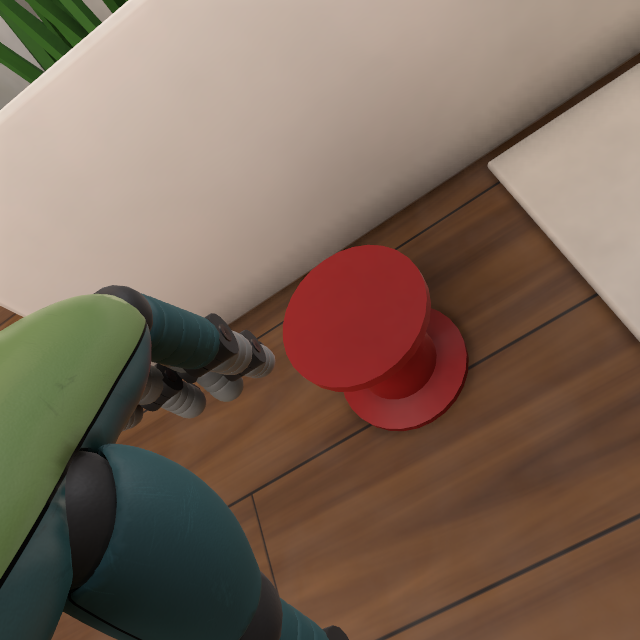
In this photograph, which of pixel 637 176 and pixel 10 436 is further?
pixel 637 176

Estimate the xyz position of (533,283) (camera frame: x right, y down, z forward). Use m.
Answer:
(0.154, -0.026, 0.403)

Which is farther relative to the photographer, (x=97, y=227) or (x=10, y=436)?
(x=97, y=227)

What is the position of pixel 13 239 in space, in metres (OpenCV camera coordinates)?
(-0.213, -0.056, 0.387)

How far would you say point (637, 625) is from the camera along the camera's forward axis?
29.2cm

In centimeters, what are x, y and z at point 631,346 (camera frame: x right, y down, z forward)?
(19.7, 1.7, 35.3)

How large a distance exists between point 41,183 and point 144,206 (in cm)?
6.7

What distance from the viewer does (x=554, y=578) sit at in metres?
0.318

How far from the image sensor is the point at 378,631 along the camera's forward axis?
35.0cm

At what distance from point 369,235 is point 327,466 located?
8.09 inches

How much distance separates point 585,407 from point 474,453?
7.5 centimetres

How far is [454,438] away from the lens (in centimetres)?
38.1

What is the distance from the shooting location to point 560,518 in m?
0.330

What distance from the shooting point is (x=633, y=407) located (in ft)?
1.106

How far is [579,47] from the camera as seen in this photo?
41.9 centimetres

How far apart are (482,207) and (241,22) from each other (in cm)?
23.3

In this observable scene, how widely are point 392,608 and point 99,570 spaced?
0.312 meters

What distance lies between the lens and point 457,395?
0.391 m

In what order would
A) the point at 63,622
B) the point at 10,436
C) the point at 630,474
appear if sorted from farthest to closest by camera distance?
the point at 63,622 → the point at 630,474 → the point at 10,436

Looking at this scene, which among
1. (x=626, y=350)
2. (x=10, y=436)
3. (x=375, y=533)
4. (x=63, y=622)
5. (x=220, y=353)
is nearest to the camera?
(x=10, y=436)

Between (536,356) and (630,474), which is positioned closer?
(630,474)

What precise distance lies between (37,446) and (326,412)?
0.361 metres

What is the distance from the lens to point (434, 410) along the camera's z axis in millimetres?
389
